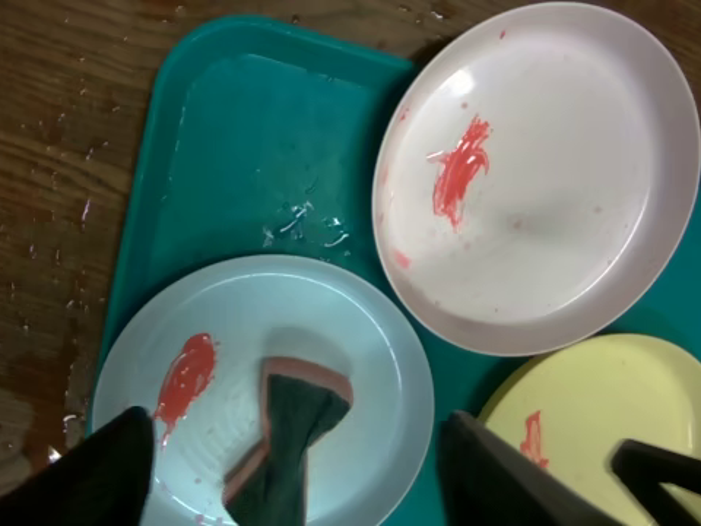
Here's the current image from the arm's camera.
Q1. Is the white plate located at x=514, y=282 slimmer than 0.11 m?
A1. Nope

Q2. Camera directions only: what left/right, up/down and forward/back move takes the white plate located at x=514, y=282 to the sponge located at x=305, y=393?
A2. 0.127 m left, 0.056 m down, 0.039 m back

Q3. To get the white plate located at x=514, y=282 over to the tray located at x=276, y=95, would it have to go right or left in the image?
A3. Left

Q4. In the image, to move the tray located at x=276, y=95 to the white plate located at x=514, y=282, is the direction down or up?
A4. Down

